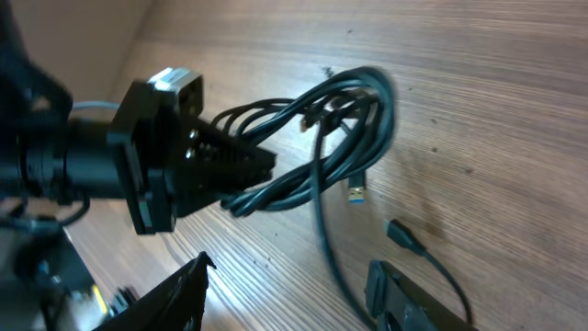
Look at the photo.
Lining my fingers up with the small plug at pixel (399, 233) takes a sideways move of 11 cm to the right.
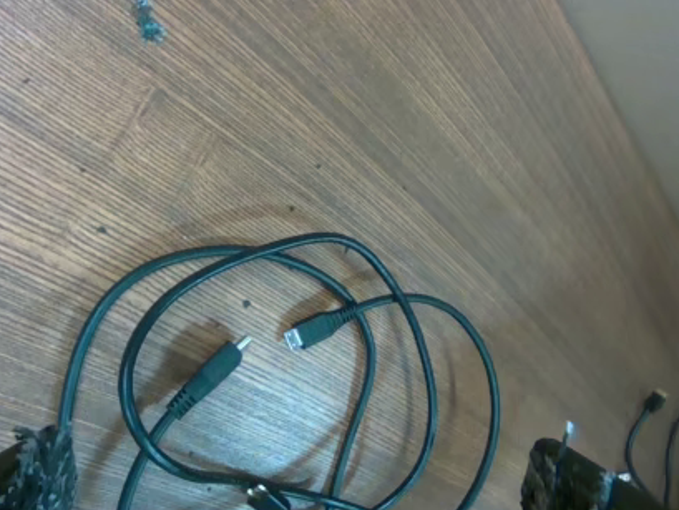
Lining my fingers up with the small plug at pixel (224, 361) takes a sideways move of 4 cm to the left.
